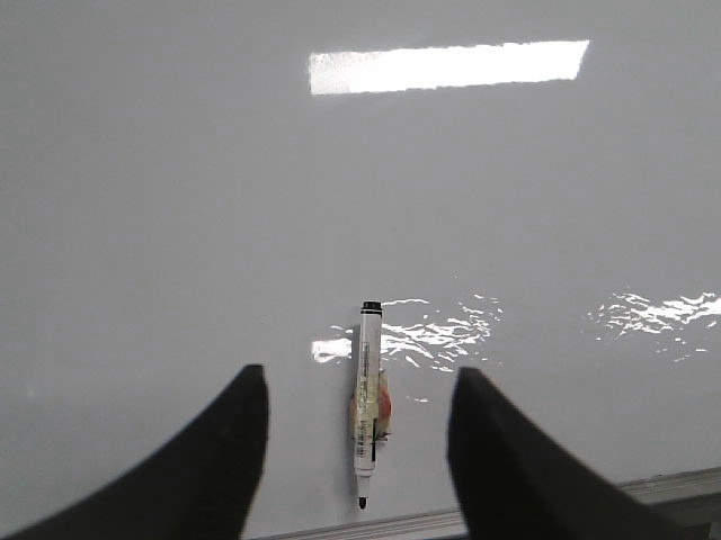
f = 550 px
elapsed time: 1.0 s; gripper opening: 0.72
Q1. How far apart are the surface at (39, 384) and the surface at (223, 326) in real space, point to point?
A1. about 12.4 cm

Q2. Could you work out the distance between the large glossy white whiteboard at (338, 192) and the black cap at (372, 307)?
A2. about 10.6 cm

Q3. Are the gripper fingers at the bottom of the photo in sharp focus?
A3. No, they are dark and blurry.

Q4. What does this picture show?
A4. A slim white marker with black ends is held upright against a glossy pale board, with two blurry dark gripper fingers in the foreground.

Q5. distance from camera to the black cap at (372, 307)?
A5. about 36.8 cm

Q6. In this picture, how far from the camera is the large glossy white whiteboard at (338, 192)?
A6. about 42.9 cm

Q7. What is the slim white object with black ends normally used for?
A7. Writing or drawing

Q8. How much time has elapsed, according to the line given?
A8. 1.0 s

